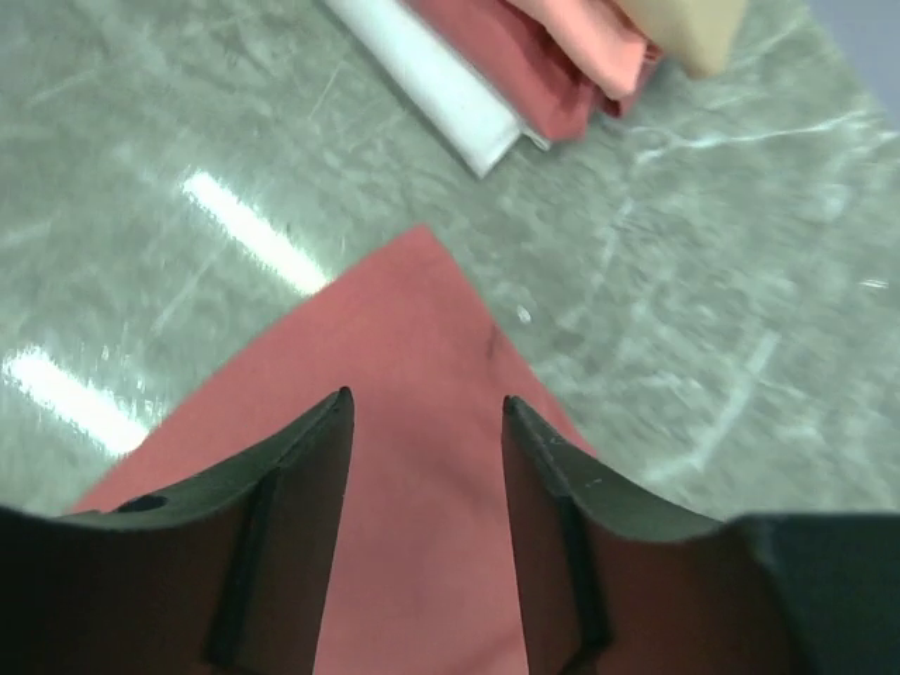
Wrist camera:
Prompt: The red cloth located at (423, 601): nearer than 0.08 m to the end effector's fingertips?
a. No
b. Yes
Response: a.

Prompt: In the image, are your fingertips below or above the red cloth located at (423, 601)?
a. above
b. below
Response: a.

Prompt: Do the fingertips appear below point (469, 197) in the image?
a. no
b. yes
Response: b.

